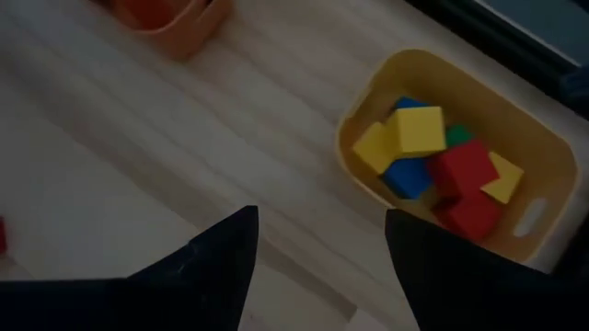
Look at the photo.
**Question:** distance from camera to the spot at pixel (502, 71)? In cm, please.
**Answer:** Looks like 26.6 cm.

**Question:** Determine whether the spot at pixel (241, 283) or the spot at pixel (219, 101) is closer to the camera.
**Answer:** I'd say the spot at pixel (241, 283).

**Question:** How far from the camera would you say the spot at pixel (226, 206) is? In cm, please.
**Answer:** The camera is 25.7 cm from the spot at pixel (226, 206).

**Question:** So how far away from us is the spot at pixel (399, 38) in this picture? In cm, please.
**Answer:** Close to 26.9 cm.

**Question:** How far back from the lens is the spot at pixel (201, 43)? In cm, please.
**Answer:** I'd say 26.3 cm.

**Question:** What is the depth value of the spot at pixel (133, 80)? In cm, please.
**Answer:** I'd estimate 26.7 cm.

